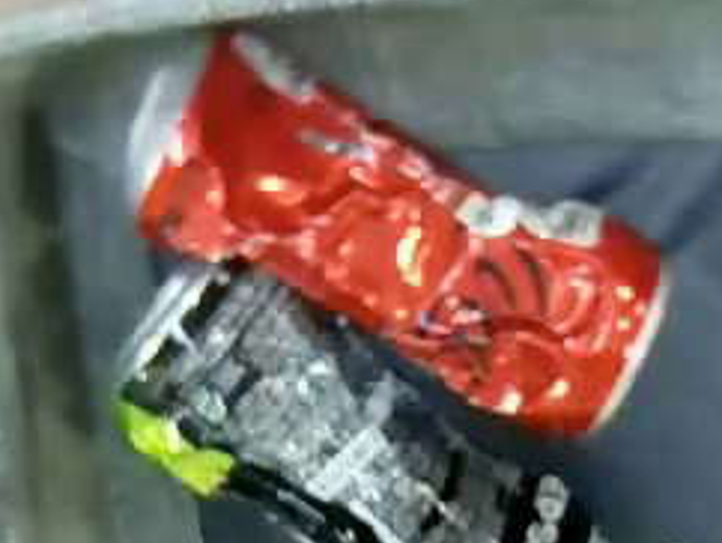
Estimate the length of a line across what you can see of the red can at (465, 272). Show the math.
Actual size ≈ 11.9 cm
Edges: (170, 127), (638, 357)
Apparent size = √((638 - 170)² + (357 - 127)²) = 521 px
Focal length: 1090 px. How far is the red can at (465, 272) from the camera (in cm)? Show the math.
Depth = focal length · actual size / apparent size = 1090 · 11.9 / 521 = 24.9 cm
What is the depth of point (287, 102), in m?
0.238
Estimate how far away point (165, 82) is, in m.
0.268
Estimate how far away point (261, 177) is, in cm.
23.9
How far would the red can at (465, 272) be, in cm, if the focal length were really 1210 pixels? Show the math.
Depth = focal length · actual size / apparent size = 1210 · 11.9 / 521 = 27.6 cm
